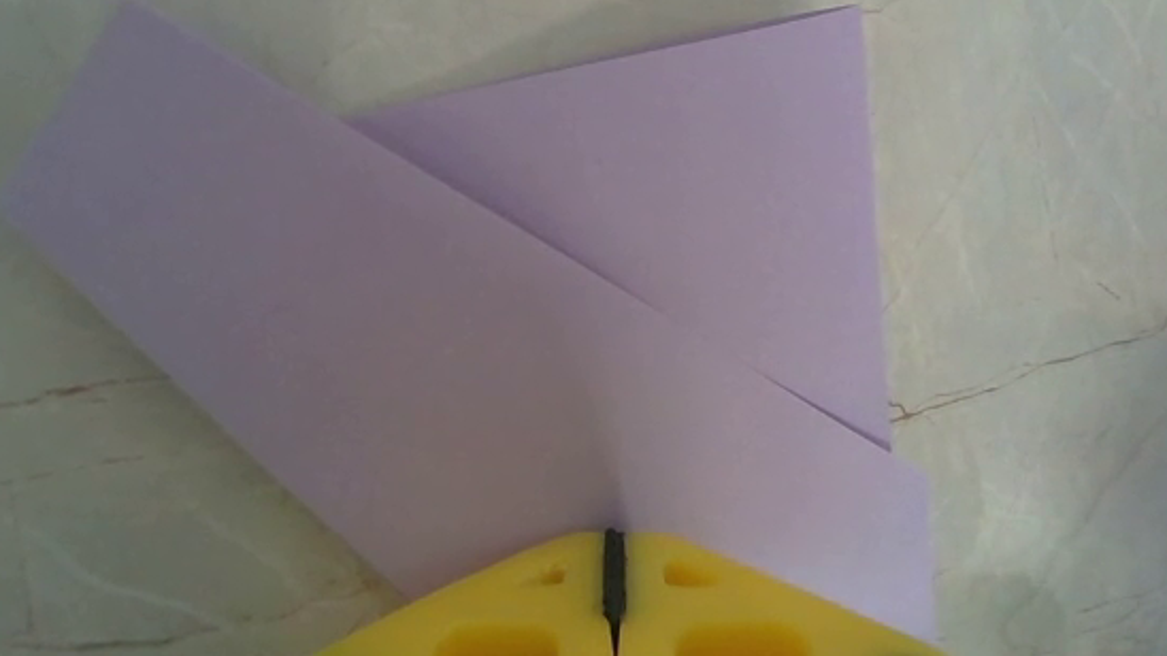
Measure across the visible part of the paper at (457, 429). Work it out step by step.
Real size ≈ 3.6 cm
Edge pixels: (378, 567), (561, 252)
Size in pixels = √((561 - 378)² + (567 - 252)²) = 364 px
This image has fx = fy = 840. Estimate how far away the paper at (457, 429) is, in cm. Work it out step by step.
Distance from the camera = focal length × real size / size in pixels = 840 × 3.6 / 364 = 8.3 cm
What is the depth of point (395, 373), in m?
0.08
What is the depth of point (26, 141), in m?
0.06
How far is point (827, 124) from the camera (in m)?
0.10
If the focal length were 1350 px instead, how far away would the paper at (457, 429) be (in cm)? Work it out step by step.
Distance from the camera = focal length × real size / size in pixels = 1350 × 3.6 / 364 = 13.4 cm
